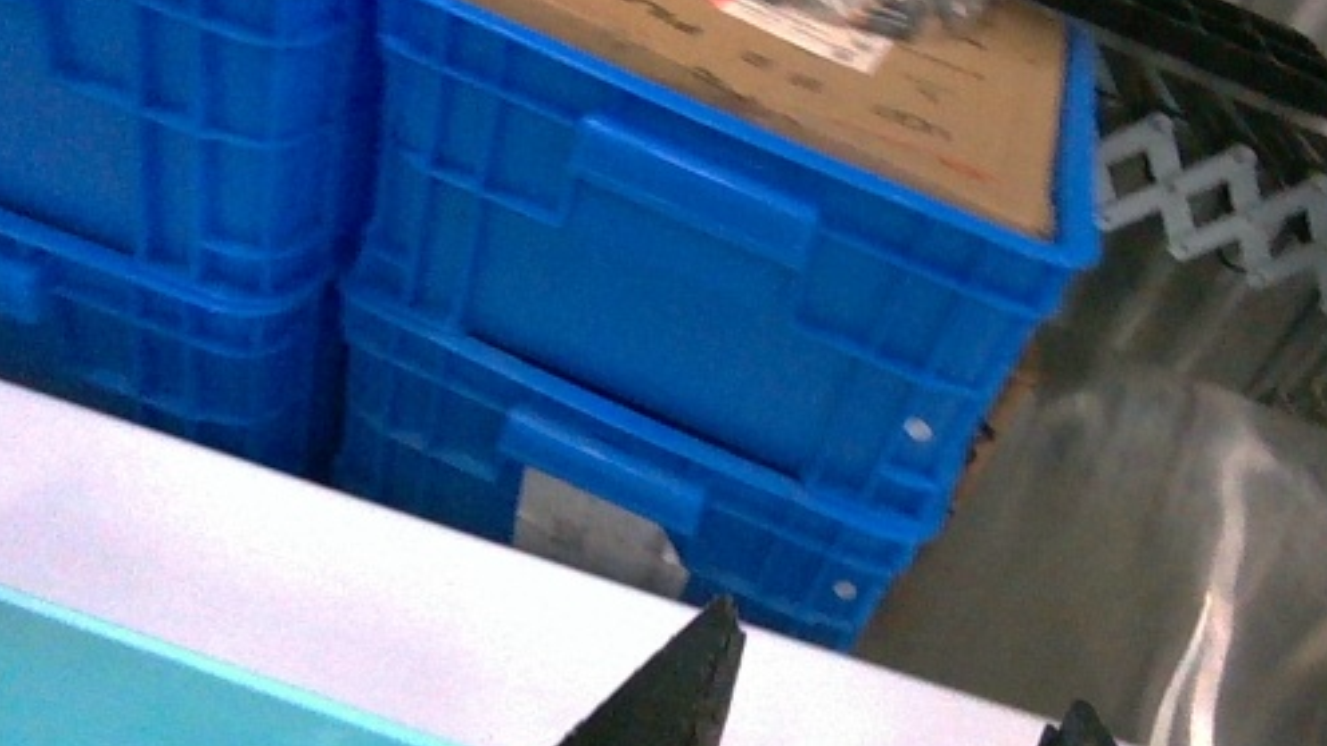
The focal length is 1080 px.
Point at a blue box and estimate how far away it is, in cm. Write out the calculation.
Location: (450, 418)
Opposite edges: (348, 385), (872, 608)
Size in the image = sqrt((872 - 348)**2 + (608 - 385)**2) = 569 px
Physical size ~ 28.0 cm
Distance = focal length * physical size / size in the image = 1080 * 28.0 / 569 = 53.1 cm
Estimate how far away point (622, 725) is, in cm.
8.0
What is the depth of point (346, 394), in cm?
54.4
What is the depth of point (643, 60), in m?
0.452
